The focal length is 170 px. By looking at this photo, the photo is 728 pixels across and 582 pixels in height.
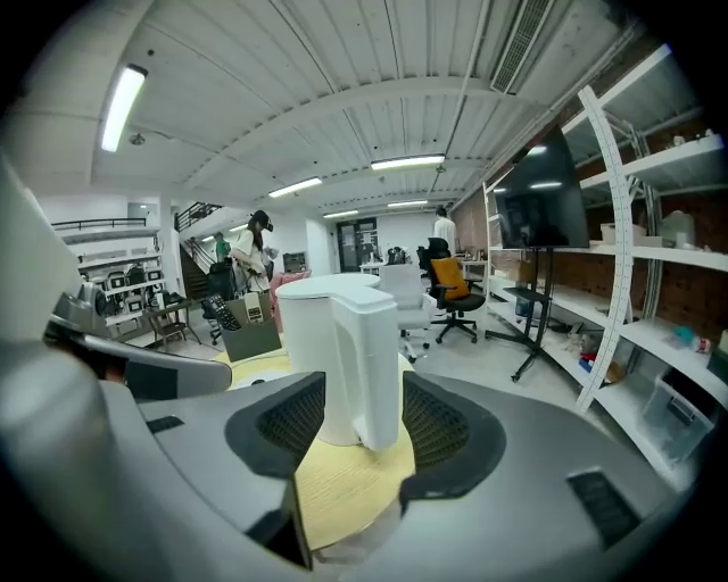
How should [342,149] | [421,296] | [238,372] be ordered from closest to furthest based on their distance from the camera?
[238,372], [421,296], [342,149]

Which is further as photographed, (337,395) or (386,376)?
(337,395)

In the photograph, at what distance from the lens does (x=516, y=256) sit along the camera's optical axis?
211.6 cm

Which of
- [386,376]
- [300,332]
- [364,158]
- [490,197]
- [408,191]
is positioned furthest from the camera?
[408,191]

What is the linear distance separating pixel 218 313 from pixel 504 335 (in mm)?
2203

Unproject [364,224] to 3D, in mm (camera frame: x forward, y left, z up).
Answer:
(5115, -97, 1962)

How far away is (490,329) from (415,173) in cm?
367.1

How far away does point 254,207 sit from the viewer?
4.060 m

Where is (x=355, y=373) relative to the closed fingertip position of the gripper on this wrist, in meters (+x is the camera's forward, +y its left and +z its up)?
(0.054, -0.001, -0.032)

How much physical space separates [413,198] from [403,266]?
412.8cm

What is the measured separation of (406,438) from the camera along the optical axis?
0.197 m

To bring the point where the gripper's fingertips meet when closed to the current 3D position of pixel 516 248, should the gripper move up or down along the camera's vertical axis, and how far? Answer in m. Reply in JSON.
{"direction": "up", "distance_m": 0.426}

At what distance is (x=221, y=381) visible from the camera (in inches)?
3.67

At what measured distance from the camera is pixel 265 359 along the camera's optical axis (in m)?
0.422

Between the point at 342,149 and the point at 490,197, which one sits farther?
the point at 342,149

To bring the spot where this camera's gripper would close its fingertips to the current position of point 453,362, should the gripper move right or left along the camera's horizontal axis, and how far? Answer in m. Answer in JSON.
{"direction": "right", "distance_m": 0.860}

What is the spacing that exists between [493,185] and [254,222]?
2864 millimetres

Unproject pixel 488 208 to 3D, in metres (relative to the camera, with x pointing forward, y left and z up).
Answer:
(2.069, -1.882, 1.177)

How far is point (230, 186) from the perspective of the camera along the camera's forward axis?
298.7 centimetres

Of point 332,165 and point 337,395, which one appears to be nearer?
point 337,395

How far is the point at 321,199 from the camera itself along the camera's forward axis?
16.019 ft

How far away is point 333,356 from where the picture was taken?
0.165 metres

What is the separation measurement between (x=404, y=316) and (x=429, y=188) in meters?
4.557

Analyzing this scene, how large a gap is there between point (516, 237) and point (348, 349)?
6.197ft

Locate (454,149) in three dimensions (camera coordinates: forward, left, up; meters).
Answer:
(2.448, -1.732, 2.583)

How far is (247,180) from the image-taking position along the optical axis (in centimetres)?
294.1

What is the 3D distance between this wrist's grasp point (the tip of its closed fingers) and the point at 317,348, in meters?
0.071
